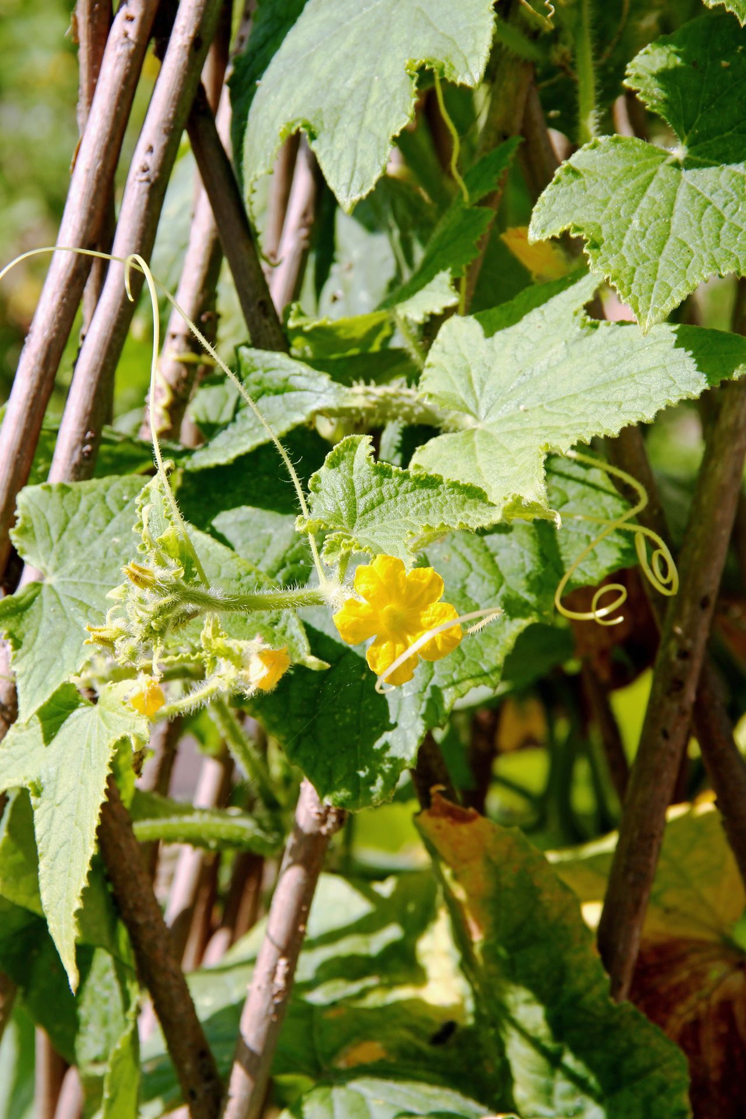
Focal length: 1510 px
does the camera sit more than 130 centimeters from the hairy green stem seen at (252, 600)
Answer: No.
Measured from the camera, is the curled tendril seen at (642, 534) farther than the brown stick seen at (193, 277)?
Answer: No.
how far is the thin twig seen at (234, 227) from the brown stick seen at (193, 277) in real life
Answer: Roughly 7.4 centimeters.
